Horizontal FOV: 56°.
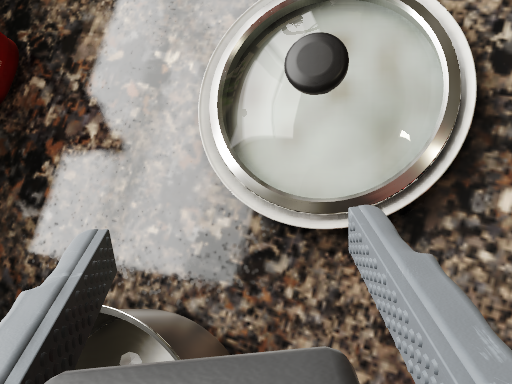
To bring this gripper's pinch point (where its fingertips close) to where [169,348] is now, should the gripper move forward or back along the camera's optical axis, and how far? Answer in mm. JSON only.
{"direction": "forward", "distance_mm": 96}

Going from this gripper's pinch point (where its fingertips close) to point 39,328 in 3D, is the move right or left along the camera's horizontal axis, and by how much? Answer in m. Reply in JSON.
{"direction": "left", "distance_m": 0.041}

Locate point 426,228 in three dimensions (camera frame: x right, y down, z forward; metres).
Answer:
(0.116, 0.025, 0.329)

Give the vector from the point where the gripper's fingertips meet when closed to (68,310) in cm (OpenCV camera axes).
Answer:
(-3.8, 1.3, -4.7)

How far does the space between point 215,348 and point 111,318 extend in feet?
0.310

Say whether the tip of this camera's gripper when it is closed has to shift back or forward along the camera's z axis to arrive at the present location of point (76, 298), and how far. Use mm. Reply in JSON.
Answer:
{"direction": "back", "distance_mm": 40}

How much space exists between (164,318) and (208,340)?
34 millimetres

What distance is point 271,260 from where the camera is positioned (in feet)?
1.161

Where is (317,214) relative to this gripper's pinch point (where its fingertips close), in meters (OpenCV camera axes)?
(0.050, -0.001, 0.162)

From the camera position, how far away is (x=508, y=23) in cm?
34.4

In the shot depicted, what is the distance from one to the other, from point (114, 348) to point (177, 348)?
4.40 inches

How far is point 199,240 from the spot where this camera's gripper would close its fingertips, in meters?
0.210

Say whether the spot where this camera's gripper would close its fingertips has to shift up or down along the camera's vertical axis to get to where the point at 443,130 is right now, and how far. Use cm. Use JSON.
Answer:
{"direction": "up", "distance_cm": 5.6}

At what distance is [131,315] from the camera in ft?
0.900

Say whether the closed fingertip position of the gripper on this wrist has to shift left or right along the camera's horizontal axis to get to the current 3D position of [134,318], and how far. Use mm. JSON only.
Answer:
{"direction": "left", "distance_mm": 60}

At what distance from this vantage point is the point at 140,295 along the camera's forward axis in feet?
1.237

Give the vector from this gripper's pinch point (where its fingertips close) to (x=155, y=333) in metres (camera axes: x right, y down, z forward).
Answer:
(-0.047, 0.062, 0.100)

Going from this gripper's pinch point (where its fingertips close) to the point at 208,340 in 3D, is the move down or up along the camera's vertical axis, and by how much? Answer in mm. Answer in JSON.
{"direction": "down", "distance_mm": 84}

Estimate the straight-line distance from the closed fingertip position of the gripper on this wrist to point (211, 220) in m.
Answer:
0.208

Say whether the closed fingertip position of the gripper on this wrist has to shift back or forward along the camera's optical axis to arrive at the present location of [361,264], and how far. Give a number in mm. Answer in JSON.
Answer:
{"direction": "back", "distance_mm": 18}
